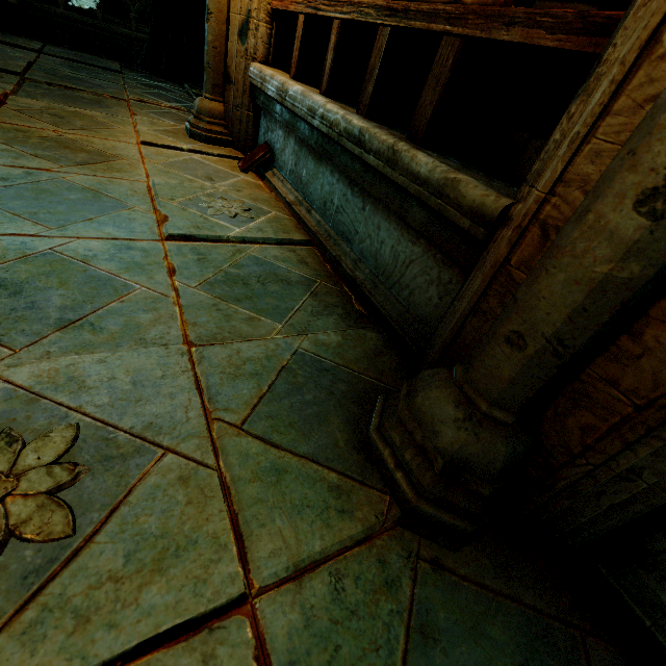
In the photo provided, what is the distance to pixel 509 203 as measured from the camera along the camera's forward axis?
1.19m

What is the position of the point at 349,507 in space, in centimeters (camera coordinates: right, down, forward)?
(5, 54, 103)

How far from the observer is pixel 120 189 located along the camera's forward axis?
2279 mm

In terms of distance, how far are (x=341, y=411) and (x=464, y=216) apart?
0.91m

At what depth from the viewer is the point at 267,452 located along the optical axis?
1.10 metres

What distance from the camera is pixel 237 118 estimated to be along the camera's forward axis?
3.50 m

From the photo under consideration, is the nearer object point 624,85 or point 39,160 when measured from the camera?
point 624,85

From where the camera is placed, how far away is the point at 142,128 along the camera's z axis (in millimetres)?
3328

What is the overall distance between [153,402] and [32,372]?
0.39 meters

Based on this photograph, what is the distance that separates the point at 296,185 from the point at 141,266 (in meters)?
1.67

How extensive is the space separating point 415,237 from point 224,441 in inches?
53.1

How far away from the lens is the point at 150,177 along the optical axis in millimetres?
2574

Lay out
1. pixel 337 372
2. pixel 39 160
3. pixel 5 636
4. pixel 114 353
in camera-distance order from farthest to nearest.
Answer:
pixel 39 160, pixel 337 372, pixel 114 353, pixel 5 636

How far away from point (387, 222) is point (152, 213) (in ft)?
4.93

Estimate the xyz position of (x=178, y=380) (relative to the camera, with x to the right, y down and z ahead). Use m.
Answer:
(-0.56, 0.17, 1.20)

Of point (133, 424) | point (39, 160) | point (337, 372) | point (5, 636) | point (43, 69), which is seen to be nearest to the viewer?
point (5, 636)

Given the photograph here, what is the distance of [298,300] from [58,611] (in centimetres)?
145

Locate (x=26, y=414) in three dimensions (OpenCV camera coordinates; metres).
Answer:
(-0.89, 0.24, 0.97)

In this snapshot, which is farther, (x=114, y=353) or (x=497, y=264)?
(x=114, y=353)

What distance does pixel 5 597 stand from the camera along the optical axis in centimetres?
69

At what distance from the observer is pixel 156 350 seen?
1275 millimetres

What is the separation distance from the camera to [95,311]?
1.39 meters

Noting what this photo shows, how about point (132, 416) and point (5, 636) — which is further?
point (132, 416)
